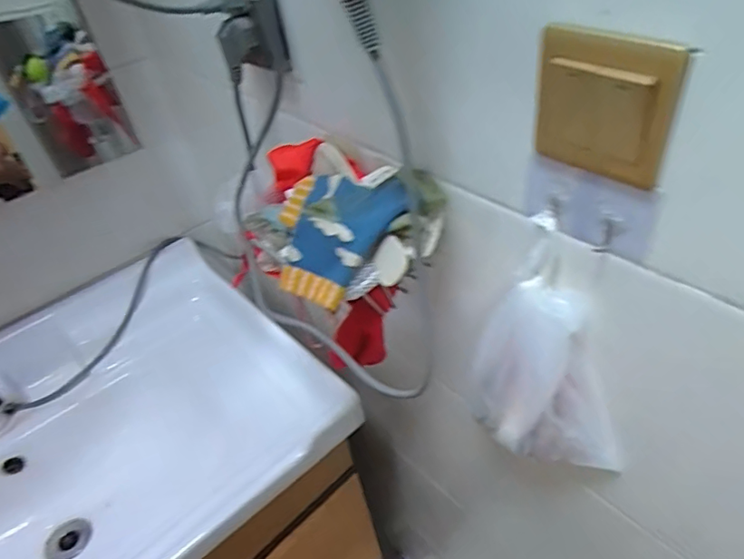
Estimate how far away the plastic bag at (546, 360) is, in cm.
44.4
